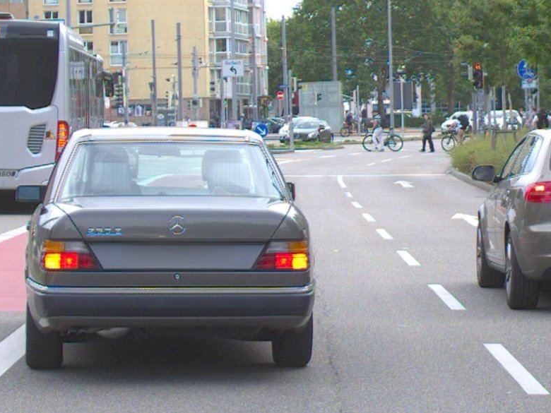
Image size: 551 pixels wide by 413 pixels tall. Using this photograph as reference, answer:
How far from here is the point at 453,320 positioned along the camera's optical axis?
1792 cm

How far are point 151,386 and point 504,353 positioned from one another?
279 centimetres

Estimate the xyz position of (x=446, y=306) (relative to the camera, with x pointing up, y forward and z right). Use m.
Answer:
(-0.79, 19.12, 1.35)

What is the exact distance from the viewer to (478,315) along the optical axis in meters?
18.4

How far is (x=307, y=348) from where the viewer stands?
1406 centimetres

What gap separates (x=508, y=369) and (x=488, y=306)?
4.90 meters

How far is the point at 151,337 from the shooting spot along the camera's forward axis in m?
13.7

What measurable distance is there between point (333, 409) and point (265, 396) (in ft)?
2.02

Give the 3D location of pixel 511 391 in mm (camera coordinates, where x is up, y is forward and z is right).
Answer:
(-1007, 13258, 1295)

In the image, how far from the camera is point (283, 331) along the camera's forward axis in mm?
13259

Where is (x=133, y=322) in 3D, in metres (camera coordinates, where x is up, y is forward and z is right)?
(-0.62, 13.09, -0.76)

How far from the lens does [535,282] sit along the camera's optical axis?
1847 cm

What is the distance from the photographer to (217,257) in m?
13.2

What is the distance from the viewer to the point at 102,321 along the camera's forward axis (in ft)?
43.1

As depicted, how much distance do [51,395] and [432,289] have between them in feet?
27.6

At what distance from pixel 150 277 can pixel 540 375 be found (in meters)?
2.41

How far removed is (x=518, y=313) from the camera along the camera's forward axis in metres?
18.5
